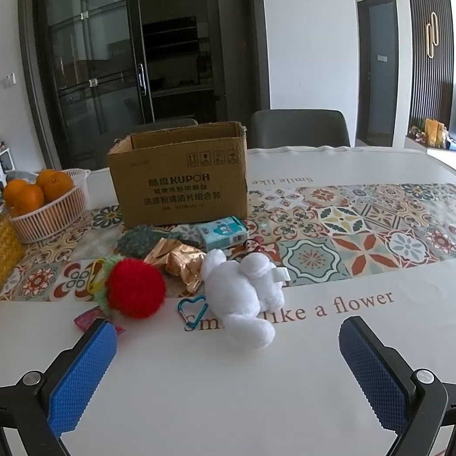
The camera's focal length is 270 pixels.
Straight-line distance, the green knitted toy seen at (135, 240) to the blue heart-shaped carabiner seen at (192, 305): 15 cm.
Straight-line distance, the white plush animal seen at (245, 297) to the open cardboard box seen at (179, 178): 24 cm.
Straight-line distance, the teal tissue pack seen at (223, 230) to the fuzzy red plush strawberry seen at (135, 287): 18 cm.
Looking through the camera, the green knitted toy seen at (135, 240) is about 42 cm away.
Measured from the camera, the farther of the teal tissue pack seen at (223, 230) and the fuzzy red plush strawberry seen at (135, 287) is the teal tissue pack.
